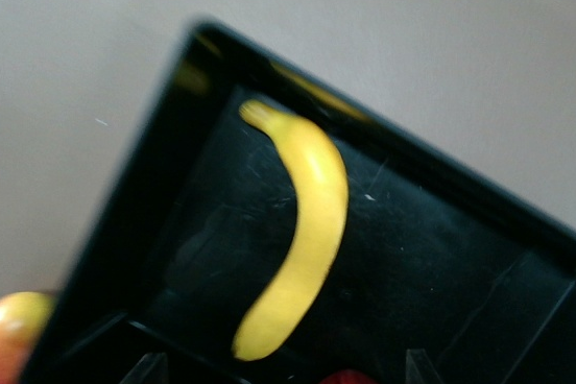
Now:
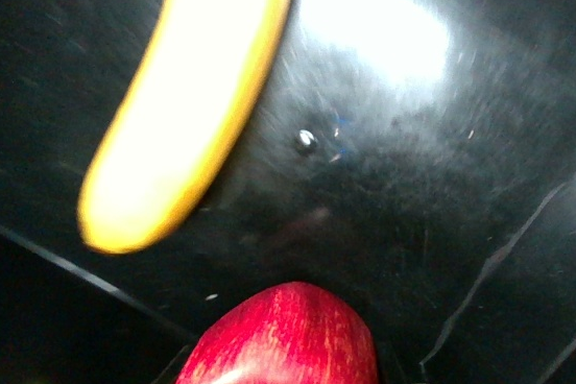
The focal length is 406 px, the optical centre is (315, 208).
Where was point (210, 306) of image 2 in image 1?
[290, 382]
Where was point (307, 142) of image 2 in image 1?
[347, 295]
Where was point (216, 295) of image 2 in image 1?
[293, 376]
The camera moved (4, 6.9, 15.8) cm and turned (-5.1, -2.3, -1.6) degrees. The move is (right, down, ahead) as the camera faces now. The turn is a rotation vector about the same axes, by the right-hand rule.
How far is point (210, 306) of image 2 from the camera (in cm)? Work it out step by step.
In image 1: (290, 382)
Lens distortion: small
Corrected for the turn = (290, 382) rotated by (5.1, 2.3, 1.6) degrees = (303, 340)
Shift in x = 303 − 210 = 93 px
Pixels from centre = 303 − 315 = -12 px
Depth = (focal length × move right − pixels from centre × move ahead) ÷ shift = (406 × 4 − (-12) × 15.8) ÷ 93 = (1624 − (-189.6)) ÷ 93 = 1813.6 ÷ 93 = 19.5 cm
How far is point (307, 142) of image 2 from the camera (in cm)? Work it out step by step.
In image 1: (347, 295)
Lens distortion: small
Corrected for the turn = (347, 295) rotated by (5.1, 2.3, 1.6) degrees = (361, 259)
Shift in y = 259 − 142 = 117 px
Pixels from centre = 259 − 208 = 51 px
Depth = (focal length × move down − pixels from centre × move ahead) ÷ shift = (406 × 6.9 − 51 × 15.8) ÷ 117 = (2801.4 − 805.8) ÷ 117 = 1995.6 ÷ 117 = 17.1 cm
